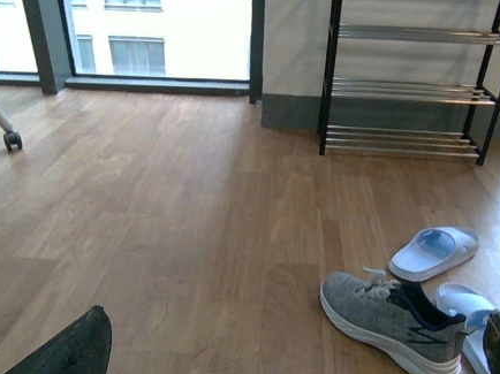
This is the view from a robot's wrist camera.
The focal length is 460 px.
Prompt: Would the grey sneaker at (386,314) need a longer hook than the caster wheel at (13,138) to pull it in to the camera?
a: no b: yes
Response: a

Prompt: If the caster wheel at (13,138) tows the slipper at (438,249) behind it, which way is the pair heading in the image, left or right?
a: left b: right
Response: a

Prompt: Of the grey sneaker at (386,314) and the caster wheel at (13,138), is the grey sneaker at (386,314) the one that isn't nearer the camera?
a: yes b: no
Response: b

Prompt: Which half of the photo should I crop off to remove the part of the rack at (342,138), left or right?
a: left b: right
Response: b

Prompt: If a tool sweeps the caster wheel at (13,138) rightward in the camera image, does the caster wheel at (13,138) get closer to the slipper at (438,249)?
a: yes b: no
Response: a

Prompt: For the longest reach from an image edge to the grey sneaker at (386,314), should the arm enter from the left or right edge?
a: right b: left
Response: b

